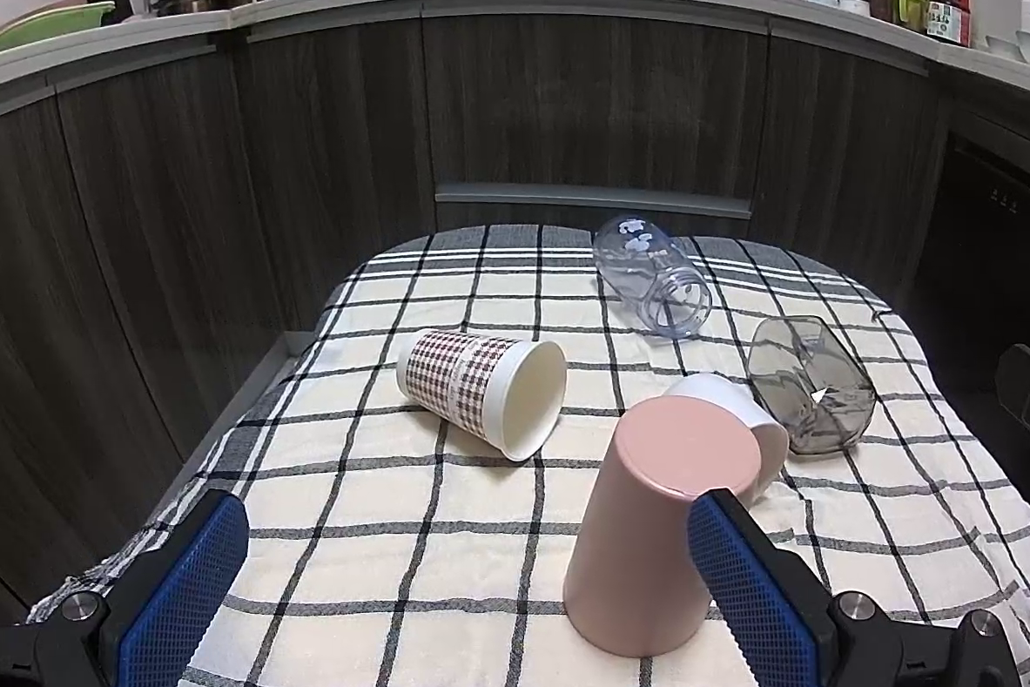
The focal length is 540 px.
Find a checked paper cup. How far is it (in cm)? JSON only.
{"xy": [483, 392], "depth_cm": 29.9}
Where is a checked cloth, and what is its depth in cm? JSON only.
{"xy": [387, 588], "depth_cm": 24.9}
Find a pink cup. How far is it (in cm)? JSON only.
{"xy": [644, 527], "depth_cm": 17.1}
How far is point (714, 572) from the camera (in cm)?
9.2
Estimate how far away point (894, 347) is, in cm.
39.2
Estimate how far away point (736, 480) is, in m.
0.162
